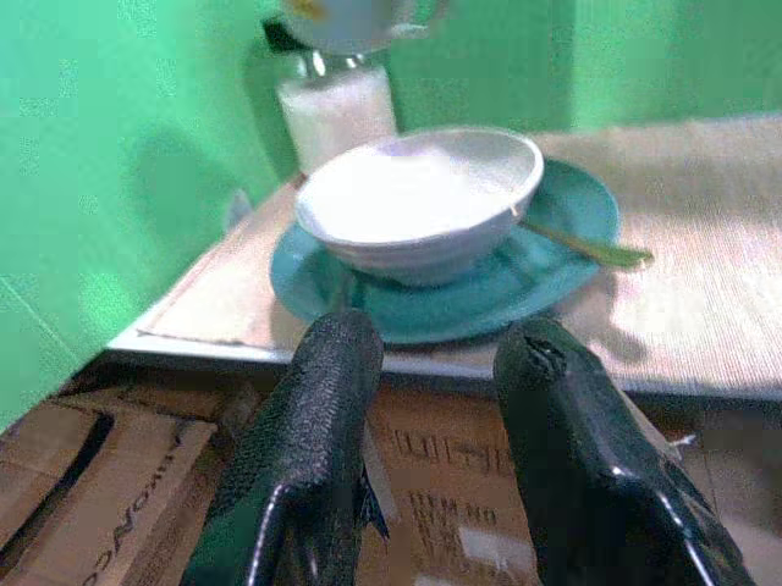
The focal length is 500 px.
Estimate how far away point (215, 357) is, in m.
0.321
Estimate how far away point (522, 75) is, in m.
0.472
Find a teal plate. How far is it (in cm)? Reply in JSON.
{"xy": [530, 271], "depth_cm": 29.4}
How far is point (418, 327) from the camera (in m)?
0.276
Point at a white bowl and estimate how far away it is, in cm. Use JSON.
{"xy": [411, 206], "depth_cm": 36.0}
